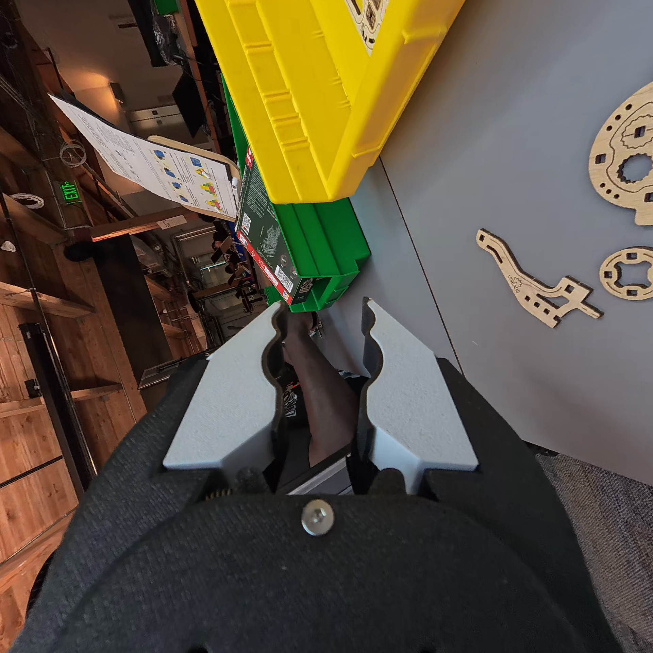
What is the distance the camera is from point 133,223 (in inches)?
174.51

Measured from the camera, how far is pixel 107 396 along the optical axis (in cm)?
408.0

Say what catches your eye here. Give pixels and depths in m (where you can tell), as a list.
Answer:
- small ring (627,273)
- yellow bin (318,99): 0.251 m
- dark box (268,240): 0.457 m
- green bin (318,247): 0.332 m
- large pear-shaped plate (625,155): 0.103 m

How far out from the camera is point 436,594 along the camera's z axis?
0.041 metres

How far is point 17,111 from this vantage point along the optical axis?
168.70 inches

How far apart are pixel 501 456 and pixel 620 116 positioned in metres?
0.132

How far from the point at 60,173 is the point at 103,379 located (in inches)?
131.87

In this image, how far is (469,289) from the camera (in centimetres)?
20.5

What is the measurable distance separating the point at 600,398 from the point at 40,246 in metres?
5.860

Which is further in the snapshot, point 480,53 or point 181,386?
point 480,53

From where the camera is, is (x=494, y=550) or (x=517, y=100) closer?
(x=494, y=550)

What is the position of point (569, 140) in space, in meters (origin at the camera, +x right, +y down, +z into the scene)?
(0.106, -0.081, 0.119)

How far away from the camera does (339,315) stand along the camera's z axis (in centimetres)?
60.1

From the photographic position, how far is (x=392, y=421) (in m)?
0.072

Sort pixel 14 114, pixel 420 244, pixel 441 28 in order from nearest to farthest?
pixel 441 28, pixel 420 244, pixel 14 114

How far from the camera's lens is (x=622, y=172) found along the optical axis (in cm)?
10.7

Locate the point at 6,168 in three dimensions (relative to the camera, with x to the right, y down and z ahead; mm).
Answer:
(-4537, -2238, 3882)

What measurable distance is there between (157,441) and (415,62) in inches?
7.64
